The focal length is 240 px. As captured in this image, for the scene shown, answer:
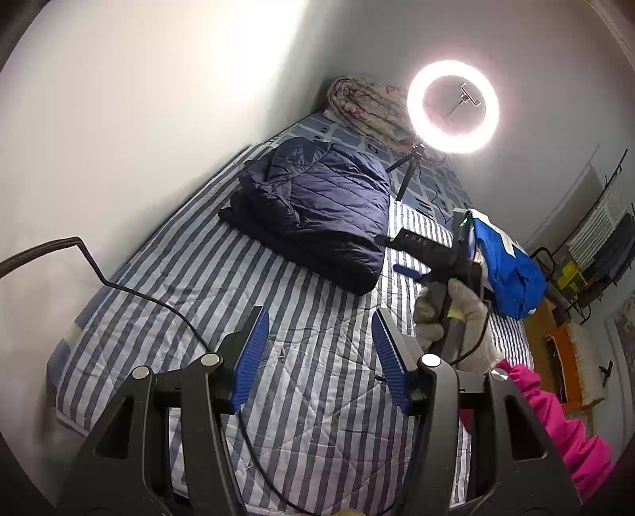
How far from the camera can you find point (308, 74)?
2.299 feet

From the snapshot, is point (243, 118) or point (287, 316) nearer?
point (287, 316)

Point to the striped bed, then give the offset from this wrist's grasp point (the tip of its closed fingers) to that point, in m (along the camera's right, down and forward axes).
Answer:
(198, 286), offset (-0.154, 0.012, 0.161)

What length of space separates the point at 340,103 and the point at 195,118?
902mm

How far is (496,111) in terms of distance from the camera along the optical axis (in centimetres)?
42.9

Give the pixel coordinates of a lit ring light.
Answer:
(452,106)

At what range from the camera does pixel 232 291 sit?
0.308 m

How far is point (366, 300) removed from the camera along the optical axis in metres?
0.385

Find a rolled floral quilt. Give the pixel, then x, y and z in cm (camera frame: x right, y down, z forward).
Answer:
[368,106], at (24.4, -68.3, 100.1)

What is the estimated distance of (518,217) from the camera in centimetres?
152.5

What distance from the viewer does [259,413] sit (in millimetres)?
219

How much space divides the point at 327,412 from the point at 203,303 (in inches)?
7.98

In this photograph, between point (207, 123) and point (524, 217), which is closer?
point (207, 123)

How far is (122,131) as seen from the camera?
184 millimetres

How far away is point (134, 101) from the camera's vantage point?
0.573 feet

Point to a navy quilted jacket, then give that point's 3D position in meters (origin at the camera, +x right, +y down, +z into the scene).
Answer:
[318, 214], at (0.002, -0.064, 0.426)

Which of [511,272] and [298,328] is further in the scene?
[511,272]

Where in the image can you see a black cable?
(159, 302)

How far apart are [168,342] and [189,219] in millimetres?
201

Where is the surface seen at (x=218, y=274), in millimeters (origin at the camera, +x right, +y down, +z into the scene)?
(-135, 32, 317)

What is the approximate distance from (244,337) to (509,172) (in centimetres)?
200.2

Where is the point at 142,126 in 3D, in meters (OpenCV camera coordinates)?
(-0.210, -0.150, 0.210)
